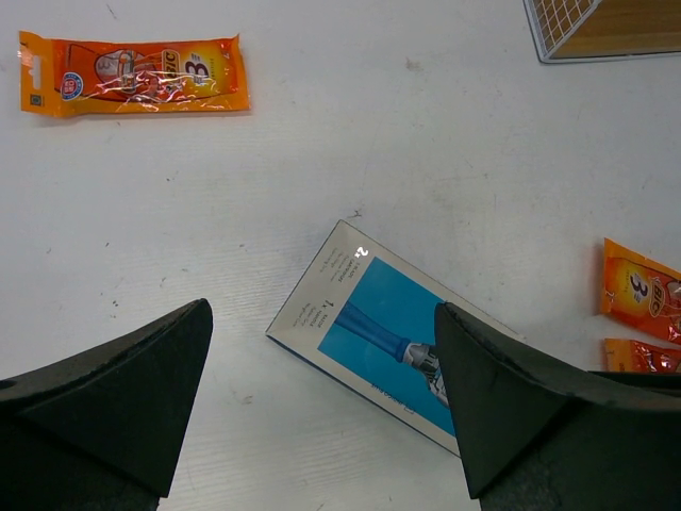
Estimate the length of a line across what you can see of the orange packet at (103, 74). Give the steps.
Real span ≈ 18.3 cm
Edge pixels: (21, 74), (245, 74)
Apparent span = 245 - 21 = 224 px
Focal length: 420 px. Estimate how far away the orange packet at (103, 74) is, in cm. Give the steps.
Depth = focal length · real span / apparent span = 420 · 18.3 / 224 = 34.3 cm
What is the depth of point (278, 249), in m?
0.37
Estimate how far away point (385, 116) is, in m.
0.41
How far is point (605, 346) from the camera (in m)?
0.39
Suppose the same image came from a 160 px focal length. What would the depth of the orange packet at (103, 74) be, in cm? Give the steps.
Depth = focal length · real span / apparent span = 160 · 18.3 / 224 = 13.1 cm
